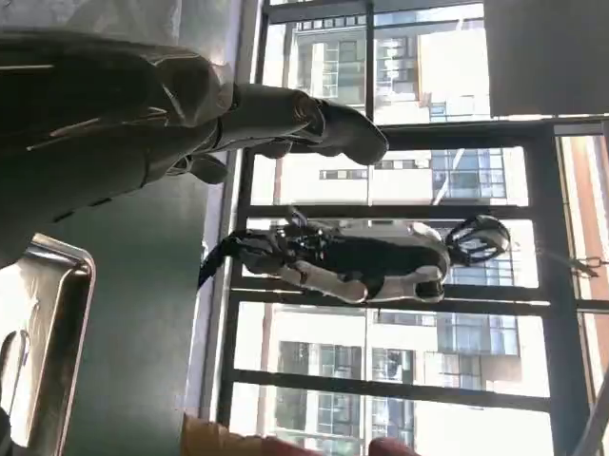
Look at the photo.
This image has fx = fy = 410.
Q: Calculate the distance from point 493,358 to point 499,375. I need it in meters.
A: 0.07 m.
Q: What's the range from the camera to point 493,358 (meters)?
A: 1.81 m.
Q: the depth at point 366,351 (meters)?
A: 1.95 m.
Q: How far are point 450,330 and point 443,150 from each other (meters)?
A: 0.87 m.
